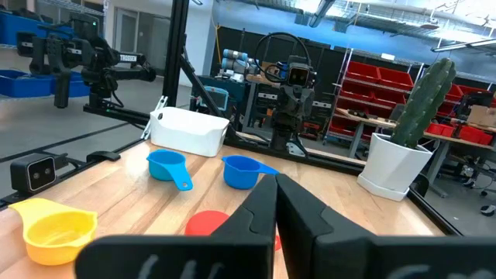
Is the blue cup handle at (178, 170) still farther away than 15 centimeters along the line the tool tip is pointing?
Yes
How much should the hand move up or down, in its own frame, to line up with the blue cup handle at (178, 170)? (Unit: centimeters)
It's 15.4 centimeters down in the gripper's frame.
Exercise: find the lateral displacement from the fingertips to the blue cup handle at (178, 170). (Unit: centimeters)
Close to 13.9 centimeters to the left.
